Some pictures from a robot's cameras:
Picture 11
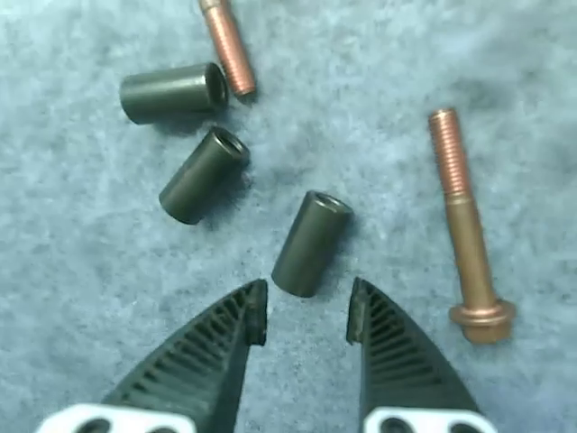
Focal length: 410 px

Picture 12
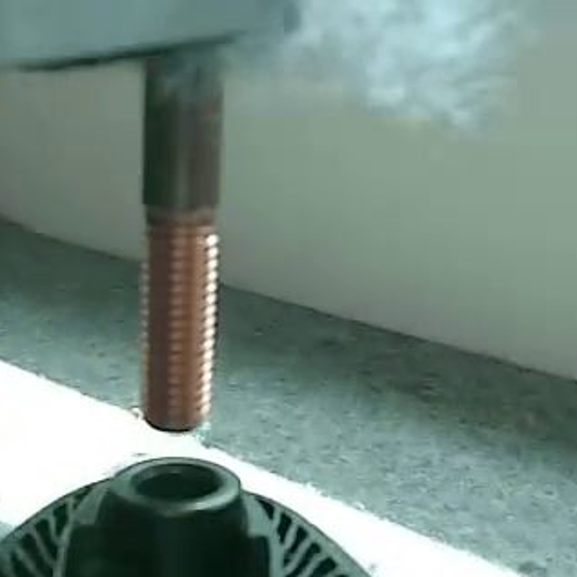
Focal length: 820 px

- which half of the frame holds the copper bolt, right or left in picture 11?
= right
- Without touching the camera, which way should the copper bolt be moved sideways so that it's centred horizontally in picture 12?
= right
